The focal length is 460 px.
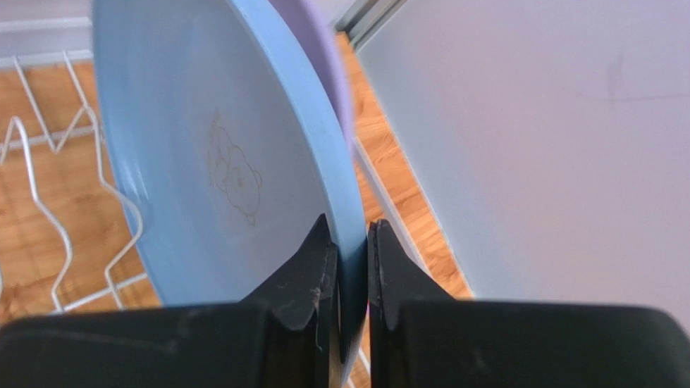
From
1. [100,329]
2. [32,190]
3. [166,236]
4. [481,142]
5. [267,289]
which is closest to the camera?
[100,329]

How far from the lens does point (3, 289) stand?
10.70 inches

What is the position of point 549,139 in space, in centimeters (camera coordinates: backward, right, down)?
(-40.5, 18.6, -5.0)

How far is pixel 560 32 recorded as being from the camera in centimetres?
37.0

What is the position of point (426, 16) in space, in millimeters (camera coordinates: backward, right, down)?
(-458, 84, -183)

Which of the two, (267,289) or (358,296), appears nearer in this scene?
(267,289)

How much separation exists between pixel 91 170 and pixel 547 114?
37.1cm

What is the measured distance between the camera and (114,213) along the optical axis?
31.6 centimetres

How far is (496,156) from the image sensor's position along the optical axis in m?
0.449

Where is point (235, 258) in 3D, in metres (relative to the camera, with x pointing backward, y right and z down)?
(-0.214, -0.051, 0.030)

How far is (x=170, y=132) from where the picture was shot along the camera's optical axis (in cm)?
22.2

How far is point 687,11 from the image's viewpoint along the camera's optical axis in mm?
306

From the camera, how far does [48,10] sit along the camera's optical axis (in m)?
0.290

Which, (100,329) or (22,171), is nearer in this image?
(100,329)

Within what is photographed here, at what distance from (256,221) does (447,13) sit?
0.342m

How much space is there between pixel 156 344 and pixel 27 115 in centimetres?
34.2

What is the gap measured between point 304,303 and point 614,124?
14.59 inches

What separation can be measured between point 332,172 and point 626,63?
0.337 m

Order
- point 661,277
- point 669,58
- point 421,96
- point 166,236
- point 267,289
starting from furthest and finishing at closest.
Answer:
point 421,96 → point 661,277 → point 669,58 → point 166,236 → point 267,289

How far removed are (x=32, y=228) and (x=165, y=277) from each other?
0.341ft

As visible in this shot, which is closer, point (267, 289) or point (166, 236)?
point (267, 289)

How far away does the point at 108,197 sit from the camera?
1.039 ft

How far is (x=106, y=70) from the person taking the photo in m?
0.222
